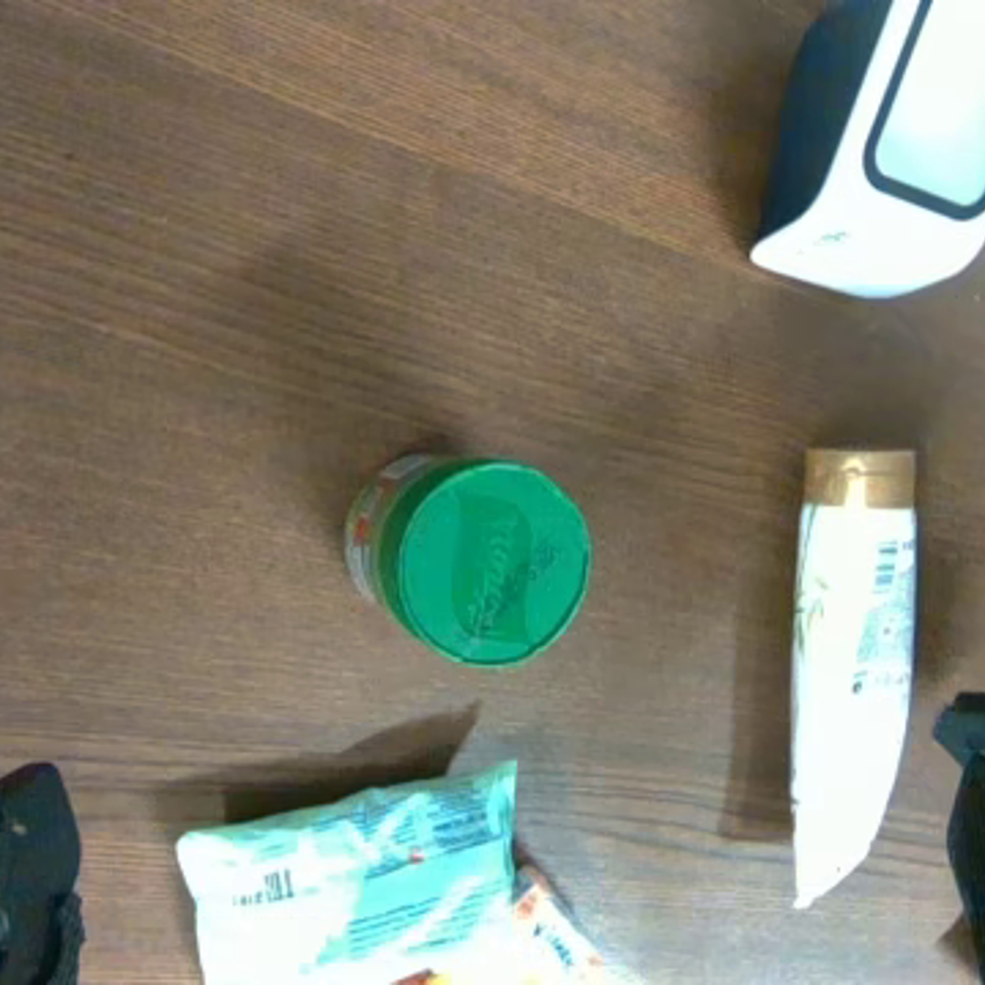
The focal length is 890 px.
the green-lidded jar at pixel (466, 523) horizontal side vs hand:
left
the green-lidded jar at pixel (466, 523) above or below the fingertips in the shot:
above
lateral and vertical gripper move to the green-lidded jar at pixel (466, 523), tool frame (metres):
0.017 left, 0.058 down
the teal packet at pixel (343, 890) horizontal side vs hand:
left
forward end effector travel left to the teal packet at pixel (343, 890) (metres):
0.157
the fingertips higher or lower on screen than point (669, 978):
higher
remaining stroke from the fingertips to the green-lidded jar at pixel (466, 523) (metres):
0.174
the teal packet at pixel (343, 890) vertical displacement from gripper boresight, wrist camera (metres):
0.202 down
